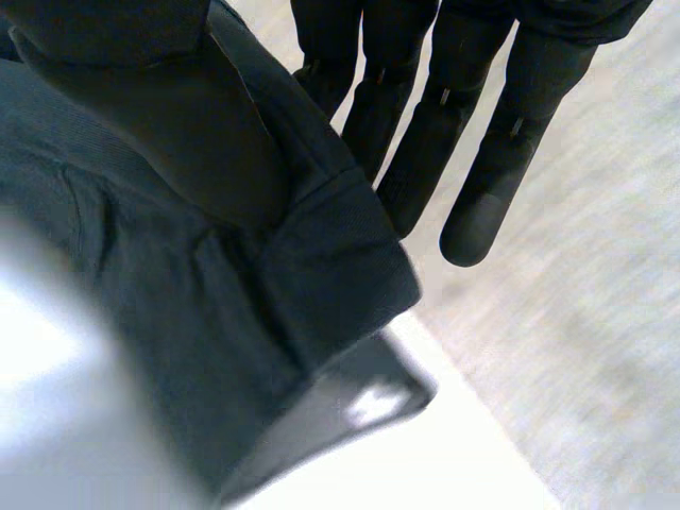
The camera is separated from point x=584, y=128 by 48.1 cm.
In camera coordinates, point x=660, y=81 has a depth of 45.7 cm.
The camera sees point x=422, y=312 at a depth of 54.3 cm.
